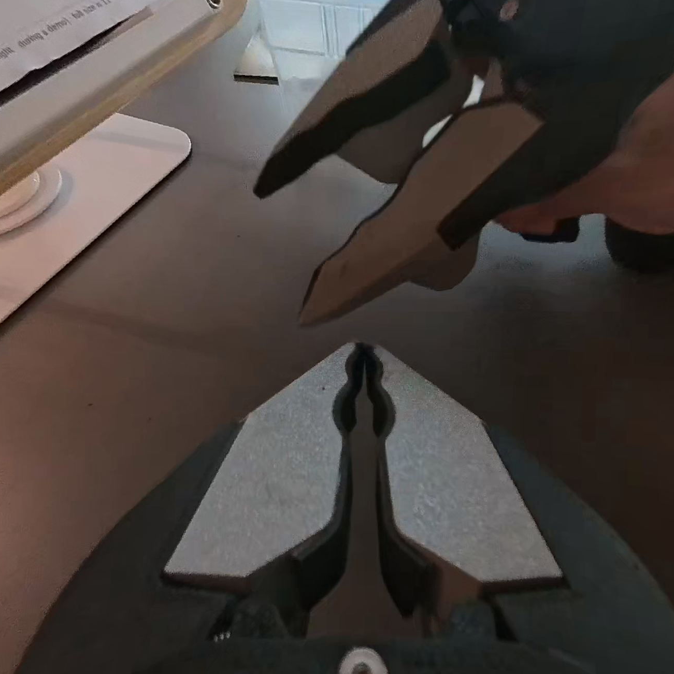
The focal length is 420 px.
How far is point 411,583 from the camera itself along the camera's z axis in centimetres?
6.7

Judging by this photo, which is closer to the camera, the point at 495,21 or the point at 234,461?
the point at 234,461

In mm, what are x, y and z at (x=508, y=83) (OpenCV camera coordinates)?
(53, -76, 135)

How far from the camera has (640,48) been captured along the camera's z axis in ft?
0.373

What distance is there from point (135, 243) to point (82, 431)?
0.403 ft

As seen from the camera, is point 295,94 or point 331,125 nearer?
point 331,125

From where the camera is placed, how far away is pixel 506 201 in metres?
0.125

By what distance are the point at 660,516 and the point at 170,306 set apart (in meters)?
0.249

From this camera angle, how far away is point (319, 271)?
0.155m

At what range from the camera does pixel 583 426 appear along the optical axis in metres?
0.175

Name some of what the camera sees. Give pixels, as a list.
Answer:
- clear sign holder (214, 22)

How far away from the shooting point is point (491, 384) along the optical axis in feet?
0.630

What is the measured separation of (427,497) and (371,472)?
10.1 centimetres

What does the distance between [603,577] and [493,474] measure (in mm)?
24

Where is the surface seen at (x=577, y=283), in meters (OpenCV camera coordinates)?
(0.133, -0.028, 0.226)

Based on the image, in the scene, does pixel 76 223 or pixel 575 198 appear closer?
pixel 575 198

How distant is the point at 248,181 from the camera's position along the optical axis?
0.299 metres

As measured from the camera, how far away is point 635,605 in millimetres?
54
